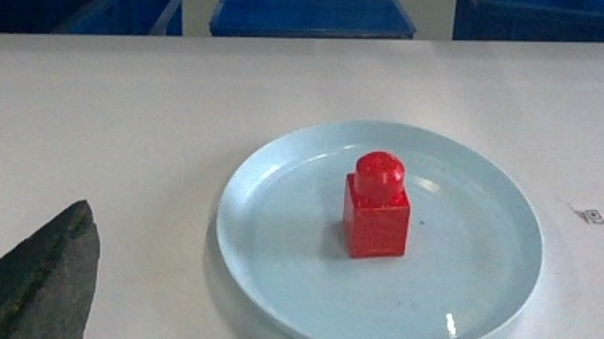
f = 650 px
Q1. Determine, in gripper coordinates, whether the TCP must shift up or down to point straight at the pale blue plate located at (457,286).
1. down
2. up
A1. 1

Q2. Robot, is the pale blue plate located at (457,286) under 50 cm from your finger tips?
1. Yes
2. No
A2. 1

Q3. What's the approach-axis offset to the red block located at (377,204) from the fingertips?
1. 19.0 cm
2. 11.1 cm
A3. 1

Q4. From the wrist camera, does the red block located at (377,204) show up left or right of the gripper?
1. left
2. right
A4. 2

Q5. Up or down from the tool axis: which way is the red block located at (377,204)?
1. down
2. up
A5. 1

